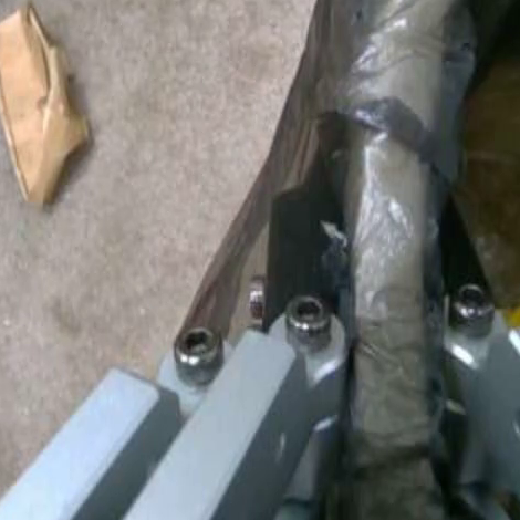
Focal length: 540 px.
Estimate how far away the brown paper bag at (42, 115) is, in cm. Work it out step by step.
Physical size ≈ 18.6 cm
Opposite edges: (14, 12), (60, 181)
Size in the image = √((60 - 14)² + (181 - 12)²) = 175 px
Distance from the camera = focal length · physical size / size in the image = 540 · 18.6 / 175 = 57.4 cm
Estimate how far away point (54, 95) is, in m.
0.58
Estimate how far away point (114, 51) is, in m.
0.67
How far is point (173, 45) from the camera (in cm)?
67.1
